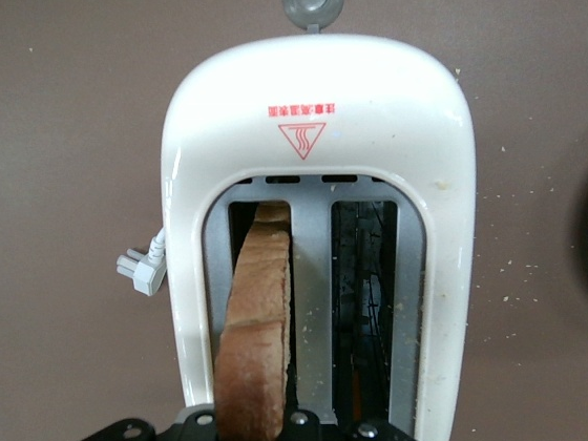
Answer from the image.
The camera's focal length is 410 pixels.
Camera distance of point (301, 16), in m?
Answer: 0.162 meters
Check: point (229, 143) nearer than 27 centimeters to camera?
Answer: yes
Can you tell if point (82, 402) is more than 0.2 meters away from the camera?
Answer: yes
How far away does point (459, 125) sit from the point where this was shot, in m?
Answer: 0.146 meters
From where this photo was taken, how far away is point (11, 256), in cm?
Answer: 36.2 centimeters
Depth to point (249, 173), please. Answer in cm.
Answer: 15.6 centimeters
